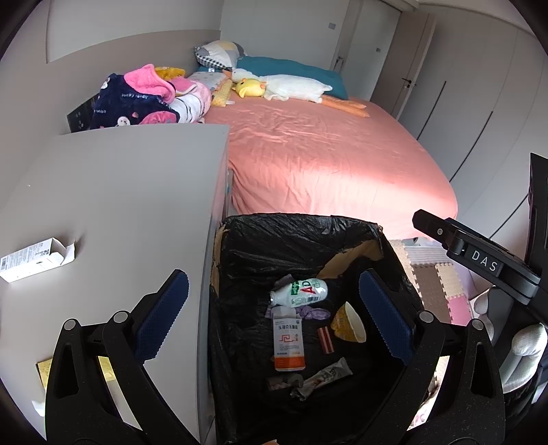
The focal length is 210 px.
the grey desk at pixel x=120, y=192 observed depth:
234 millimeters.
the wrapper at pixel x=325, y=375 observed depth:
355 millimeters.
the black bag at pixel x=301, y=223 observed depth:
382 millimeters.
the pink sheet at pixel x=325, y=161 observed depth:
901 millimeters.
the slim pink box at pixel x=325, y=340 observed depth:
414 millimeters.
the paper cup at pixel x=349, y=323 observed depth:
406 millimeters.
point x=400, y=100 range from camera:
2024 millimeters.
